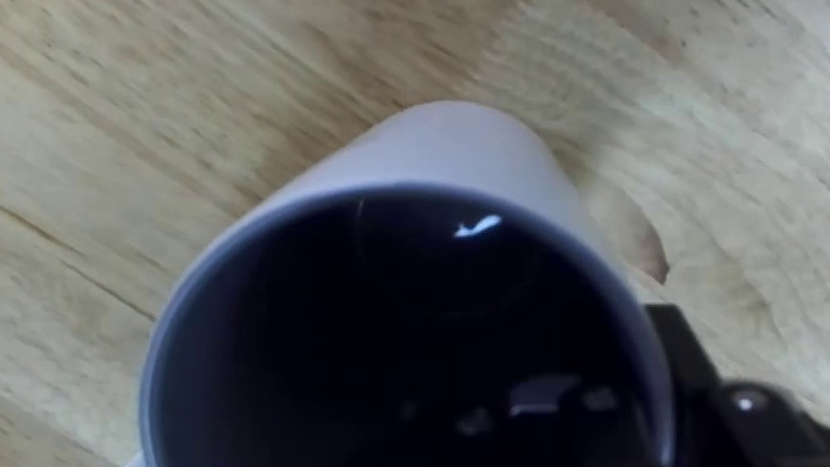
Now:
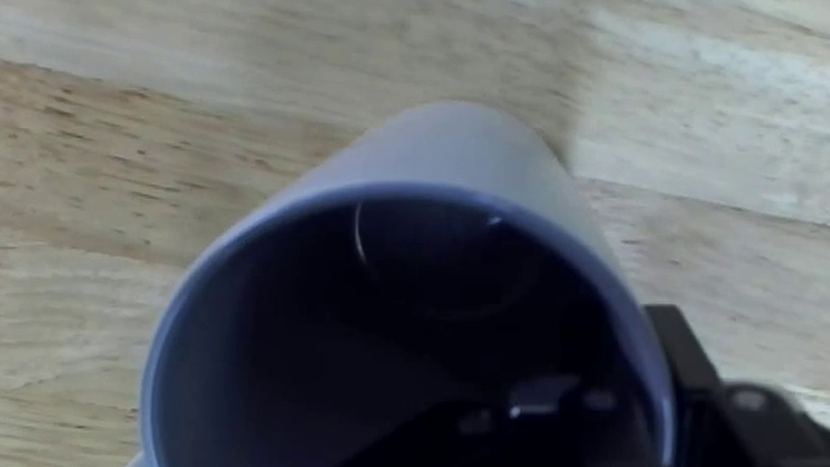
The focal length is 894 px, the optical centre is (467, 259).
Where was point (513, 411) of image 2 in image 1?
on the gripper
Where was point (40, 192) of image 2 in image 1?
out of view
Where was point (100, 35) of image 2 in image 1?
out of view
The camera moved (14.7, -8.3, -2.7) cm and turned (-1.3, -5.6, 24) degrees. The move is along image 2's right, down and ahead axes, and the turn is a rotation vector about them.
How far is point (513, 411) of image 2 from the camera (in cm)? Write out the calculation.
In image 1: it moves with the camera, so can't triangulate
Depth ≈ 12.7 cm
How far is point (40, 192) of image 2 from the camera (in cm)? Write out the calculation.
In image 1: out of view, so can't triangulate
Depth ≈ 26.1 cm
